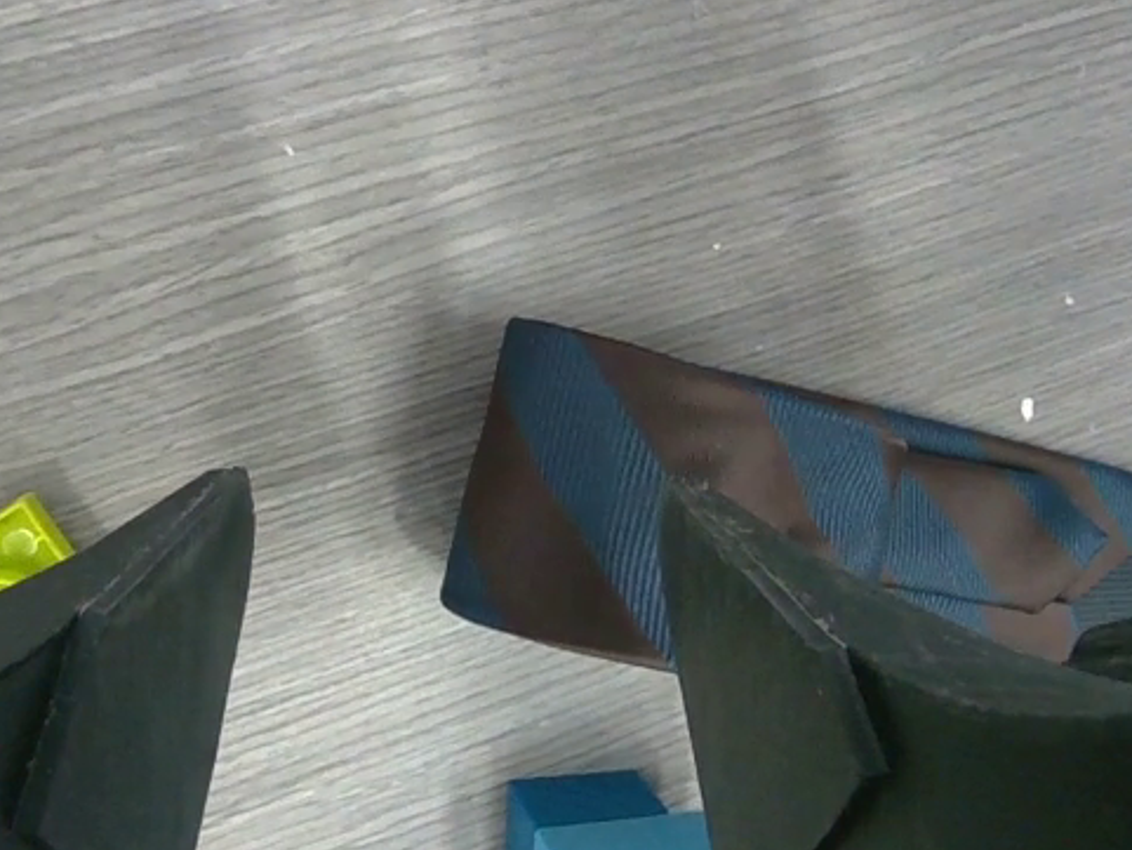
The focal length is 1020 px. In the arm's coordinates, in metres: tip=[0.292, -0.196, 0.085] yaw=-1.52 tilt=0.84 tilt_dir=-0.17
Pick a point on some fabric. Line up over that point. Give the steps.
Fabric: pixel (1031, 542)
Spot straight below the gripper: (373, 438)
Error right in the image ~ 0.160 m
Error up in the image ~ -0.029 m
Image right, in the arm's axes = (cos(yaw), sin(yaw)) = (cos(-1.52), sin(-1.52)) = (0.051, -0.999)
Image up, in the arm's axes = (-sin(yaw), cos(yaw)) = (0.999, 0.051)
Move = error right * image right + error up * image up = 0.160 * (0.051, -0.999) + (-0.029) * (0.999, 0.051) = (-0.021, -0.161) m
Target = tip + move = (0.292, -0.196) + (-0.021, -0.161) = (0.271, -0.357) m
Distance to move = sqrt((-0.021)**2 + (-0.161)**2) = 0.162 m
Lined up before moving (within 0.02 m)? 0.162 >= 0.02, so no
